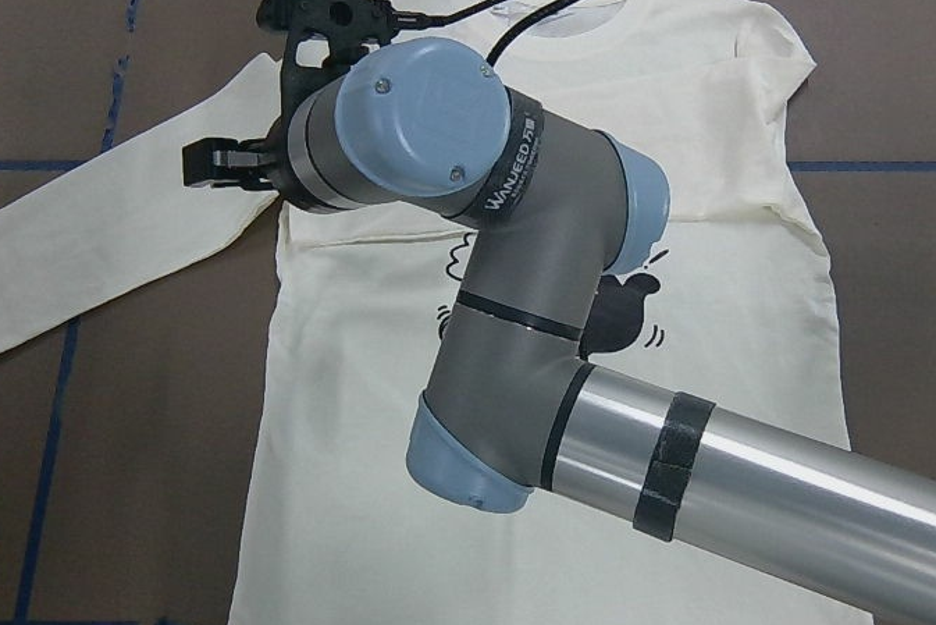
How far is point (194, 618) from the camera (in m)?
0.76
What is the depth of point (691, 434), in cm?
50.2
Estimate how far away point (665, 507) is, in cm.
50.2
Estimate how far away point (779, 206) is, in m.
0.87
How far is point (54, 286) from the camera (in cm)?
85.0
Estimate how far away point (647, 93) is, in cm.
92.6
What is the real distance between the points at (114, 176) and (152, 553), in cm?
34.4
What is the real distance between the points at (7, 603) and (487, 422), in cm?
49.2
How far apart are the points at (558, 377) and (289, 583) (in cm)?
37.0
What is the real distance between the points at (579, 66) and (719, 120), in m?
0.15
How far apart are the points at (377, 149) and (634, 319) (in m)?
0.42
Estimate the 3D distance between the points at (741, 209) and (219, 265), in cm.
46.7
